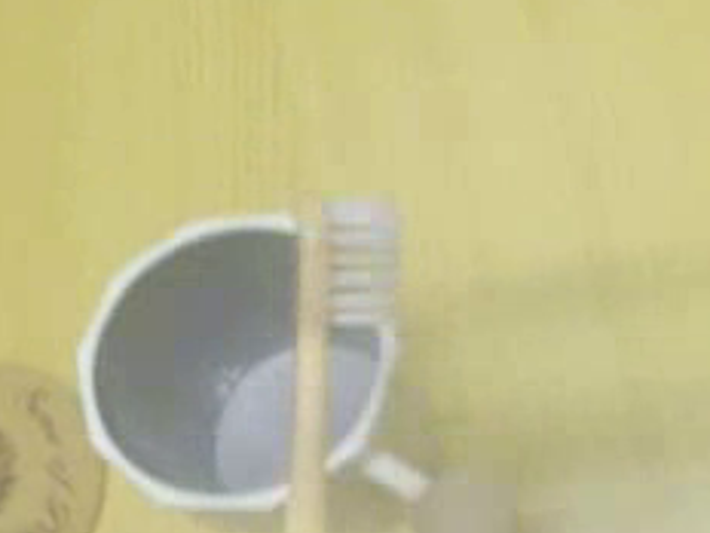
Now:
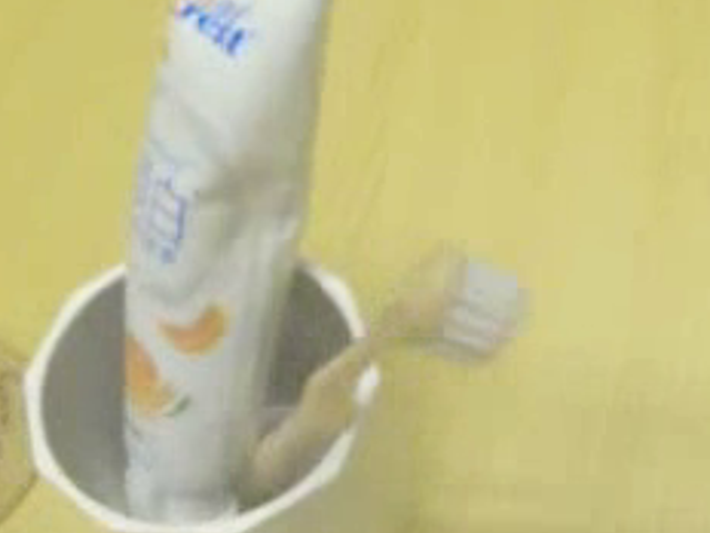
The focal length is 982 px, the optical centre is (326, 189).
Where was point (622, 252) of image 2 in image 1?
[538, 116]
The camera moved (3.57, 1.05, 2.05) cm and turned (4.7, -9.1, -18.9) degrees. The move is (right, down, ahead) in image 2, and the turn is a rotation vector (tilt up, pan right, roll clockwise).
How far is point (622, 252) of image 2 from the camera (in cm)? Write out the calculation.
In image 1: (538, 116)
Lens distortion: too large to triangulate
Depth ~ 33.2 cm
